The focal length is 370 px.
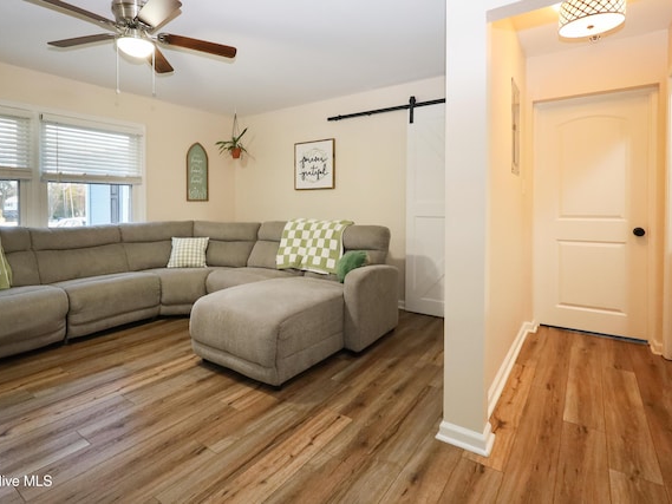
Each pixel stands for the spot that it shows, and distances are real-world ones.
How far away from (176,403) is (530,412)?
187cm

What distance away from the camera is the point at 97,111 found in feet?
12.1

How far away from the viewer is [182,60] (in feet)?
10.1

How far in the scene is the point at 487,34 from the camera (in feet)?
5.00

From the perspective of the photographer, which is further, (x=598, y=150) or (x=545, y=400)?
(x=598, y=150)

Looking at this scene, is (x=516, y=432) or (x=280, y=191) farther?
(x=280, y=191)

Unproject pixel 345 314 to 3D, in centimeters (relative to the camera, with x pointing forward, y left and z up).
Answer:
(262, -6, -44)

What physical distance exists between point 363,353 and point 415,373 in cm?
45

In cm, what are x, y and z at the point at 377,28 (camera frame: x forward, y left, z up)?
(259, -28, 156)

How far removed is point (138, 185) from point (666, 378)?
4874 millimetres

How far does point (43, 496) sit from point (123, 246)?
2820 millimetres

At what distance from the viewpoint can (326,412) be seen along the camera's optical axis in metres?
1.91

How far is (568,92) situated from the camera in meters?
2.93

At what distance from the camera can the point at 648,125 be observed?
2.79 metres

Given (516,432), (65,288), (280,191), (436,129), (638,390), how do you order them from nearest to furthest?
(516,432) < (638,390) < (65,288) < (436,129) < (280,191)

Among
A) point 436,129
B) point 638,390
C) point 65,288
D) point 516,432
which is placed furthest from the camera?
point 436,129

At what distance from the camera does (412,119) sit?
3.66 meters

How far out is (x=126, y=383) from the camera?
7.18 feet

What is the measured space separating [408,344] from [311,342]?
939 millimetres

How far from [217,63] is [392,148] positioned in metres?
1.83

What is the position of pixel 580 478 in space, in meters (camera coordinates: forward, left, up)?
(1.46, -0.94, -0.88)

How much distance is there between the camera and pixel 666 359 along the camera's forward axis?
260 cm

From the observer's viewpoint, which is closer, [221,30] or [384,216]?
[221,30]
